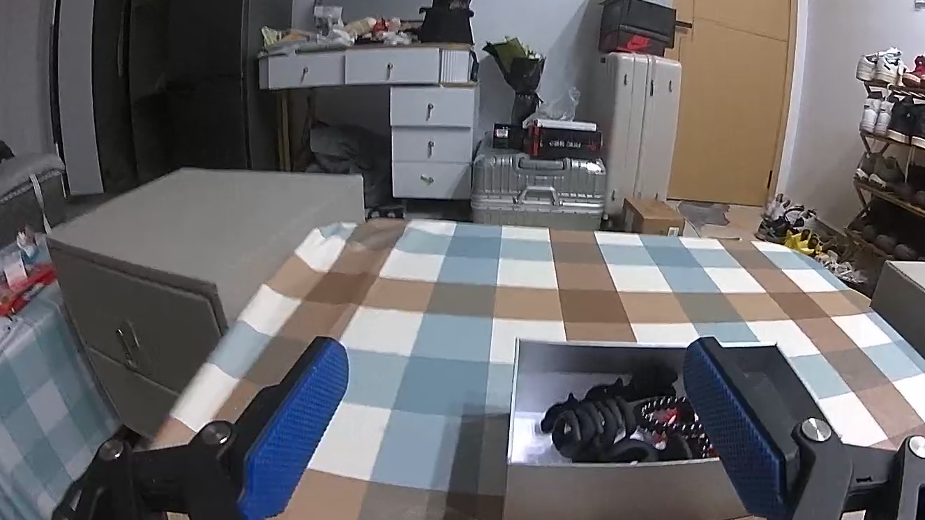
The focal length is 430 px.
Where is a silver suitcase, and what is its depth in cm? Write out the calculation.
Pixel: (515, 188)
Endpoints: (472, 183), (605, 198)
Size in pixels = sqrt((605 - 472)**2 + (198 - 183)**2) = 134 px
Physical size ~ 47.1 cm
Distance from the camera = focal length * physical size / size in pixels = 430 * 47.1 / 134 = 151.1 cm
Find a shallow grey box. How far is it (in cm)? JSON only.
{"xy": [554, 493], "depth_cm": 16.9}
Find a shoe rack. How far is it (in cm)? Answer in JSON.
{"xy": [872, 191], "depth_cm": 122.2}
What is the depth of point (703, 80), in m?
2.03
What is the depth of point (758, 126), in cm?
210.6
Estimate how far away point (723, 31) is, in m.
1.92
